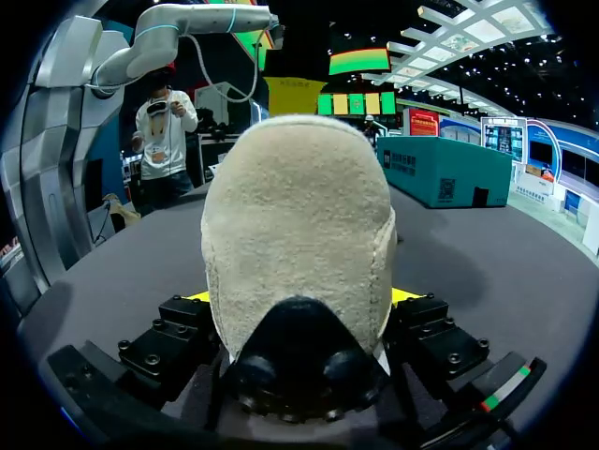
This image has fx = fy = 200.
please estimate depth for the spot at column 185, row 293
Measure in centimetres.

14.7 centimetres.

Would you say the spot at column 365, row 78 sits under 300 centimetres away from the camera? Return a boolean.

False

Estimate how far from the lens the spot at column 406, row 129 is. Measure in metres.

5.368 metres.

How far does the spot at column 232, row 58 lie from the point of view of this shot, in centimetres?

369.0 centimetres.

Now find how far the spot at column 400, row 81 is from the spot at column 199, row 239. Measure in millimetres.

7314 millimetres.

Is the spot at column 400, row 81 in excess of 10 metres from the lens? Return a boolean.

False

